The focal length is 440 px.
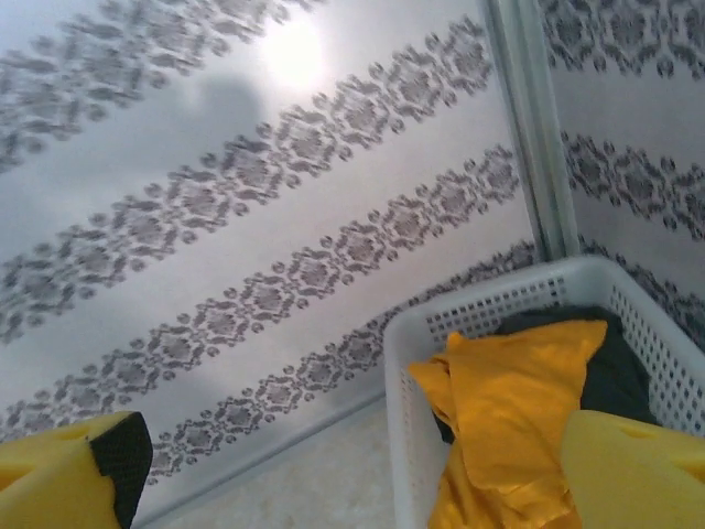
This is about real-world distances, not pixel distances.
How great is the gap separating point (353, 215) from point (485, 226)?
0.17 m

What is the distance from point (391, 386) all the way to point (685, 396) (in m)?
0.26

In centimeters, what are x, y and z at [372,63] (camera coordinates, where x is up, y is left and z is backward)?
(19.4, -1.9, -40.7)

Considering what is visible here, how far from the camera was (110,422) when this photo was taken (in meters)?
0.08

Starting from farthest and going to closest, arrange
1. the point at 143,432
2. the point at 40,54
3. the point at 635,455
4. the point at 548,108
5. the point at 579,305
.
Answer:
the point at 579,305
the point at 548,108
the point at 40,54
the point at 143,432
the point at 635,455

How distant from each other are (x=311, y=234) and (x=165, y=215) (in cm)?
14.7

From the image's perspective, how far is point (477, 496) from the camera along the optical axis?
362 millimetres

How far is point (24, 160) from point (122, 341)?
202 mm

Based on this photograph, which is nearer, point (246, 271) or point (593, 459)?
point (593, 459)

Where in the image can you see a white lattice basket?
(441, 331)

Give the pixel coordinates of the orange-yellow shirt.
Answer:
(518, 408)

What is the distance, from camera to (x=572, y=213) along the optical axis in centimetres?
49.4

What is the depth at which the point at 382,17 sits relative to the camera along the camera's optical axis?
39.0 cm

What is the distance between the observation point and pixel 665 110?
311mm

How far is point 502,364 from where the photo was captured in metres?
0.42

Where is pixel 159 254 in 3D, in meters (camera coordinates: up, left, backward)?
(0.016, 0.197, -0.441)

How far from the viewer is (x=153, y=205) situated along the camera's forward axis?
41.8 cm

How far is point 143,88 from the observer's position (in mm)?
374

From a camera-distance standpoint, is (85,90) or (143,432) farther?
(85,90)
